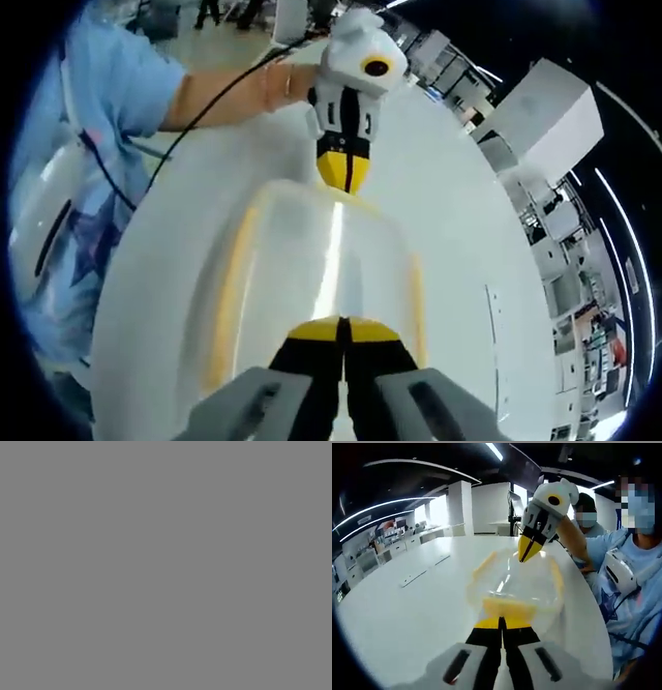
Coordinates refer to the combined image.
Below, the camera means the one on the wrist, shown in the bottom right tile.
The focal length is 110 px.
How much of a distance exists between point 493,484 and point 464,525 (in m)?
2.293

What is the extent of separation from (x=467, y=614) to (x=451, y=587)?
110 mm

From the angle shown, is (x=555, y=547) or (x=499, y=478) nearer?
(x=555, y=547)

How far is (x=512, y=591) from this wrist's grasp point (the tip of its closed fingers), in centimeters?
12.5

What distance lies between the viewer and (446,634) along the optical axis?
0.146 metres

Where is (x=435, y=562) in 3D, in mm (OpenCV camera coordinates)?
(-285, -13, 426)

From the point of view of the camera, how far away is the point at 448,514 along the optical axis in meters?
4.288

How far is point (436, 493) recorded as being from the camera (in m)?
3.991

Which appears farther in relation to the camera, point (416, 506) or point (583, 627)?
point (416, 506)

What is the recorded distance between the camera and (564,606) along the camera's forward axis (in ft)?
0.636

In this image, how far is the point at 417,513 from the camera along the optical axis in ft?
15.205

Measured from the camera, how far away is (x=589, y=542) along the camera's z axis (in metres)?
0.291

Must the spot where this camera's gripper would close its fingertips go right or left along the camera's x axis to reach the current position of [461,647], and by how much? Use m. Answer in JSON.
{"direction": "left", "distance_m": 0.021}

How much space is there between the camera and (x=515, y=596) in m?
0.229

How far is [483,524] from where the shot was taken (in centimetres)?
472.9

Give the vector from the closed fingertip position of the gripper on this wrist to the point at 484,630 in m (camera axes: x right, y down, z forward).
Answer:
(-0.010, 0.000, -0.051)

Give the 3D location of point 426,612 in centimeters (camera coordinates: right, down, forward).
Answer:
(-16.3, 10.4, 18.6)

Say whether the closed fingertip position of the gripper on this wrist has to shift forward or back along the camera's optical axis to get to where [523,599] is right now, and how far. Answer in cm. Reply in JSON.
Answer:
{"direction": "forward", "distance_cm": 9.4}

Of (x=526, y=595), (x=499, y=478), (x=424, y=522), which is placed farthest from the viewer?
(x=424, y=522)

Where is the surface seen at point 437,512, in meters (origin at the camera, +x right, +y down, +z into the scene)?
(-3.160, -2.750, 4.408)

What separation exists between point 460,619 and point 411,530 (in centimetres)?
476.0

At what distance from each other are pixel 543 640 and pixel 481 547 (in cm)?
52.8

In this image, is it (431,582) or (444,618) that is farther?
(431,582)

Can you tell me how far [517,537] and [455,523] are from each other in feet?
13.492

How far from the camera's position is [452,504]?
11.963ft

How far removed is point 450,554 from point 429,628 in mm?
424

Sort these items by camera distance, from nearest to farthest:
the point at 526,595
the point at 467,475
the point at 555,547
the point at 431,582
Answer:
1. the point at 526,595
2. the point at 431,582
3. the point at 555,547
4. the point at 467,475
